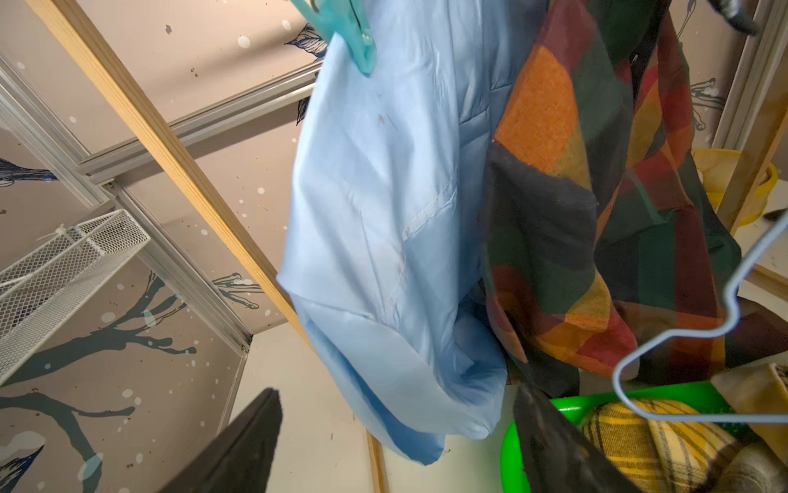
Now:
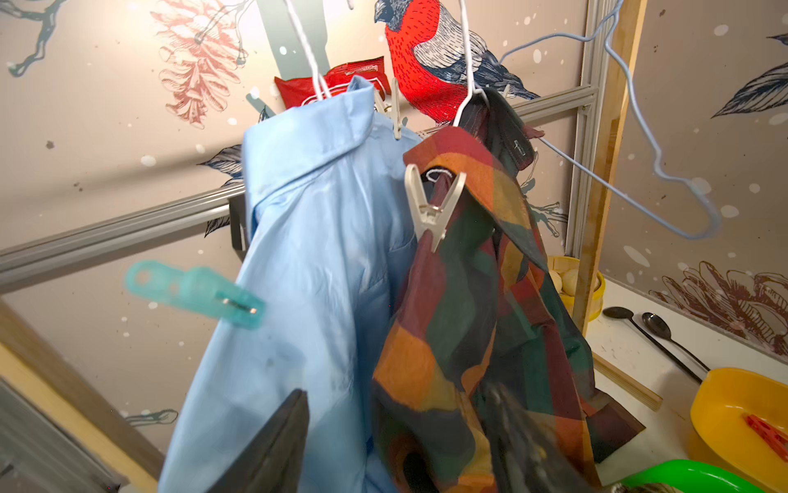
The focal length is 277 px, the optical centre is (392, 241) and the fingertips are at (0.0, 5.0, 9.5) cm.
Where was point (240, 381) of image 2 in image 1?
[357, 119]
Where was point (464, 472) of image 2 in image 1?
[573, 310]
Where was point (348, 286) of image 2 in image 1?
[455, 85]
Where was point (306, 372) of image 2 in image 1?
[412, 157]
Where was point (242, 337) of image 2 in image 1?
[355, 78]
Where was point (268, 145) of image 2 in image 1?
out of view
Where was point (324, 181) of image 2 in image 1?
out of view
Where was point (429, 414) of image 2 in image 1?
[560, 181]
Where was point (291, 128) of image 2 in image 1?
out of view
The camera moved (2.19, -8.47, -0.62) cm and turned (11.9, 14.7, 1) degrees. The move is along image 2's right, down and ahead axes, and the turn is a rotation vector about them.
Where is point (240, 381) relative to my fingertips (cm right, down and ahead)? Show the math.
Match in image 1: (357, 119)
Lens distortion: small
Without the rotation = (357, 119) rotated by (-11.9, -14.7, -1) degrees = (284, 179)
Shift in y = 179 - 381 = -202 px
Pixels from centre = 179 - 241 = -62 px
Depth = (focal length * move down - pixels from centre * move ahead) / shift = (277 * (-8.47) - (-62) * (-0.62)) / (-202) = (-2346.19 - 38.44) / (-202) = -2384.63 / (-202) = 11.8 cm
Right of the camera ~ -6.5 cm
Down from the camera ~ 5.6 cm
From the fingertips = (right, down, depth) - fingertips = (-6.5, 5.6, 11.8) - (0.0, 5.0, 9.5) = (-6.5, 0.6, 2.3) cm
Would the fingertips close on that exact spot? no
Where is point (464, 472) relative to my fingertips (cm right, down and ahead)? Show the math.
Match in image 1: (573, 310)
Lens distortion: small, but non-square pixels can throw off triangulation
Depth by eye ~ 21.7 cm
Right of the camera ~ 5.7 cm
Down from the camera ~ 17.0 cm
From the fingertips = (right, down, depth) - fingertips = (5.7, 17.0, 21.7) - (0.0, 5.0, 9.5) = (5.7, 12.0, 12.2) cm
Would the fingertips close on that exact spot? no
